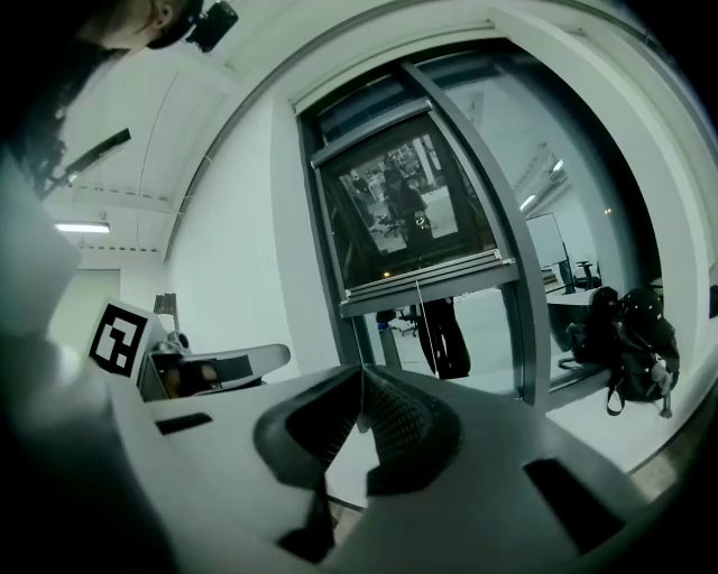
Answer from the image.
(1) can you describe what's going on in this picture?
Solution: it's a wide fisheye view from a gripper in a white-walled room, facing a big dark-framed window with reflections in the glass. the gripper's dark ribbed fingers are in the foreground, with a black and white square marker off to the left. there are dark bags by the window on the right, and part of someone's head shows in the top left corner.
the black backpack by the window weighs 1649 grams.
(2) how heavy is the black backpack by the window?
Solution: the black backpack weighs 1649 grams.
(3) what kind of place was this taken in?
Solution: it's indoors, in a white-walled room with a large window and ceiling lights.
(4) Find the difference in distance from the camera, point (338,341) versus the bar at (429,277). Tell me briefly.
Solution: Around 4.9 in deeper.
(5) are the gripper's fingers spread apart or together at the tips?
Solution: together at the tips
